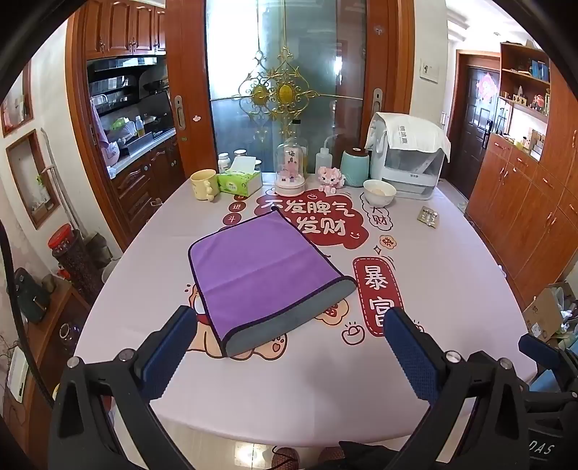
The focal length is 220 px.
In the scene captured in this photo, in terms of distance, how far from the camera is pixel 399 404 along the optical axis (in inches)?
10.46

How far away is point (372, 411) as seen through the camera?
26.4 centimetres

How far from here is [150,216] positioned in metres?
1.58

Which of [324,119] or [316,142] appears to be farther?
[316,142]

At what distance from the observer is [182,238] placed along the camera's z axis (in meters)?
0.58

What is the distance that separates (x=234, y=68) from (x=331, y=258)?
0.79 metres

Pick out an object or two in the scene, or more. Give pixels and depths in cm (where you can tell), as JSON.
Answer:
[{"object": "pink toy", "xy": [331, 179], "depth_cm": 73.5}, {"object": "blister pack", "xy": [428, 217], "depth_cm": 64.9}, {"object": "yellow mug", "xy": [204, 184], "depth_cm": 67.7}, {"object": "glass dome", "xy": [290, 168]}, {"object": "tissue box", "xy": [240, 181], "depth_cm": 70.7}, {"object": "white bowl", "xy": [379, 192], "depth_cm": 68.3}]

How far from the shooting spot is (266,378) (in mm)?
318

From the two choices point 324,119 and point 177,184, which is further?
point 177,184

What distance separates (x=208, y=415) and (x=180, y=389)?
0.222ft

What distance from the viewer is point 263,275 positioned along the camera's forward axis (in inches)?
18.90

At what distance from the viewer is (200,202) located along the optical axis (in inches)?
28.66

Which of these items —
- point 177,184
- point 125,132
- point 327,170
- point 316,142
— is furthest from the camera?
point 177,184

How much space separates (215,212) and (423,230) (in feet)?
2.18

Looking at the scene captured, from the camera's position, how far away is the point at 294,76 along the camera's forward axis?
0.66 meters

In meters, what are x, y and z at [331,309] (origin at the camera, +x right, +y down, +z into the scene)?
(0.087, 0.126, 0.420)

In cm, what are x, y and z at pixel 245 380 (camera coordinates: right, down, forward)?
(-7.0, 22.3, 31.4)

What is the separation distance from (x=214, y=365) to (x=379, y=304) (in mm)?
340
